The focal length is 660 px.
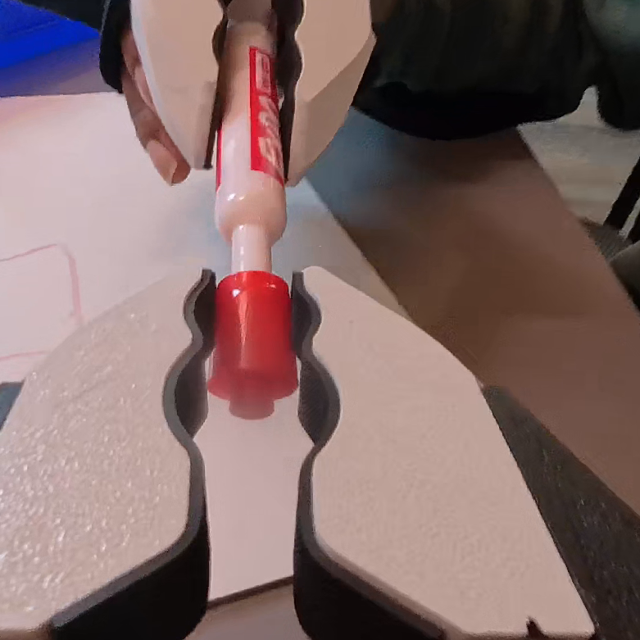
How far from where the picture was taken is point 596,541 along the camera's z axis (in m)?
0.076

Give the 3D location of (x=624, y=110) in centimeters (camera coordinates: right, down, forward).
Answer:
(19.2, -13.5, 44.7)

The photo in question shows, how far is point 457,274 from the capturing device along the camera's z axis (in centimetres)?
32.3

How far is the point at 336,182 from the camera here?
1.214 ft

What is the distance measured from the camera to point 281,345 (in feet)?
0.421

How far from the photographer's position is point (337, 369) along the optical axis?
0.325 feet

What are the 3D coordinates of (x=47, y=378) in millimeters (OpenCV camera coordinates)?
(-40, 9, 92)

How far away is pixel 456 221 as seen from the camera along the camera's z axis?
1.178 ft

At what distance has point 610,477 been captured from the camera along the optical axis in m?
0.247

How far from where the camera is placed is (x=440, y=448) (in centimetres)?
8.7

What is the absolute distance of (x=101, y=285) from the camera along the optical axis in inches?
10.71
